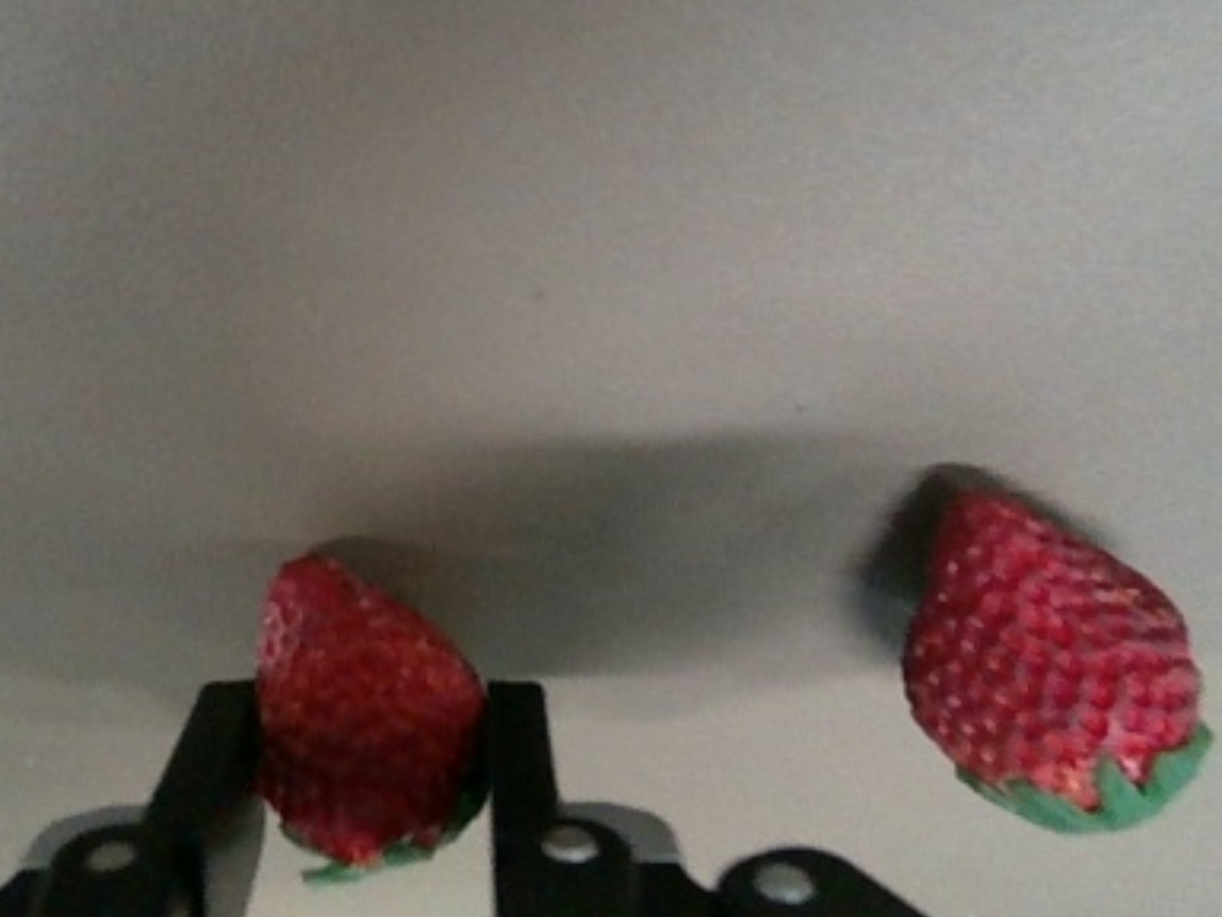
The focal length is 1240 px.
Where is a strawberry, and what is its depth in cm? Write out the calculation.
Position in the image: (361, 708)
Endpoints: (370, 584), (370, 867)
Apparent size = 867 − 584 = 283 px
Actual size ≈ 3.2 cm
Distance from the camera = focal length × actual size / apparent size = 1240 × 3.2 / 283 = 14.0 cm
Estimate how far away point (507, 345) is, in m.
0.14
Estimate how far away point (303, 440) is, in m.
0.14
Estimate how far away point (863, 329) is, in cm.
13.3
